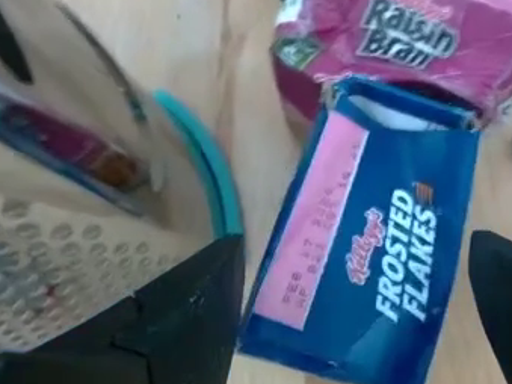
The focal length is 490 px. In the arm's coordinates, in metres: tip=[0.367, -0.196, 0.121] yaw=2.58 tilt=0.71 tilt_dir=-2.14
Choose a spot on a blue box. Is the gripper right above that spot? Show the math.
Blue box: pixel (367, 257)
Where the gripper would land: (352, 249)
Error right in the picture ≈ 0.002 m
Error up in the picture ≈ -0.002 m
Picture right, in the arm's axes = (cos(yaw), sin(yaw)) = (cos(2.58), sin(2.58)) = (-0.846, 0.533)
Picture up, in the arm's axes = (-sin(yaw), cos(yaw)) = (-0.533, -0.846)
Move = error right × picture right + error up × picture up = 0.002 × (-0.846, 0.533) + (-0.002) × (-0.533, -0.846) = (-0.001, 0.003) m
New position = tip + move = (0.367, -0.196) + (-0.001, 0.003) = (0.366, -0.193) m
Distance to move = √((-0.001)² + 0.003²) = 0.003 m
Lined up (within 0.02 m)? 0.003 < 0.02, so yes
